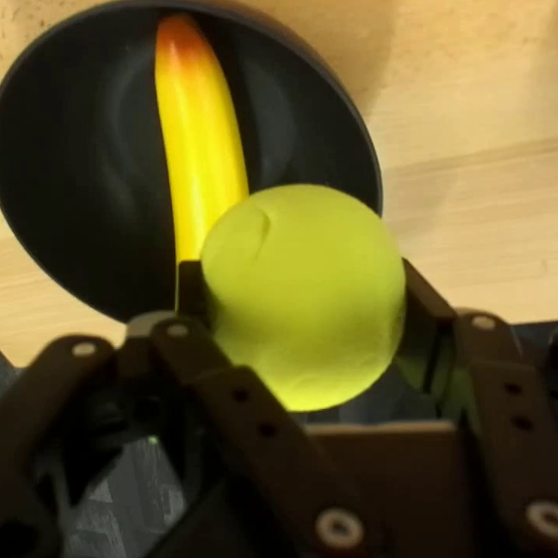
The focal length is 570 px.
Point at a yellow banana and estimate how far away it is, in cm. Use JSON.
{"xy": [201, 147], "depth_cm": 23.9}
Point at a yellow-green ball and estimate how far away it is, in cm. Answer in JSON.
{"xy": [306, 342], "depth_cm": 13.8}
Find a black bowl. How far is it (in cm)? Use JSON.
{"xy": [80, 179], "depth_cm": 28.9}
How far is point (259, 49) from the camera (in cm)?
25.4
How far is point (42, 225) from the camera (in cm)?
27.8
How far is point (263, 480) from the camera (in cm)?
7.5
